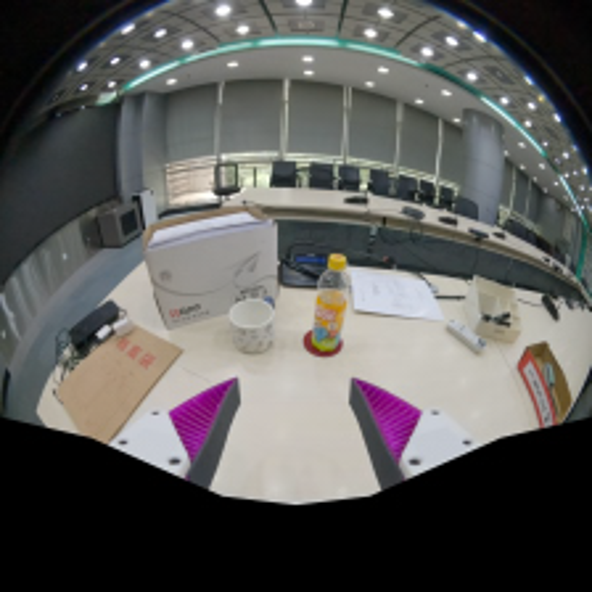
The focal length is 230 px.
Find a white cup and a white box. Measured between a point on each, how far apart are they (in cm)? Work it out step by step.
White cup: pixel (257, 329), depth ≈ 43.9 cm
White box: pixel (199, 273), depth ≈ 48.5 cm
Gap in the image plane ≈ 18.2 cm
Depth gap = 48.5 - 43.9 = 4.6 cm
Total distance = √(gap in the image plane² + depth gap²) = √(18.2² + 4.6²) = 18.8 cm
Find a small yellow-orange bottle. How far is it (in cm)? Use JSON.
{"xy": [334, 284], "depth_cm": 40.1}
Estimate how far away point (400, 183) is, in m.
4.406
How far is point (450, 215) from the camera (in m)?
2.064
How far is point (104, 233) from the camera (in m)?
2.731
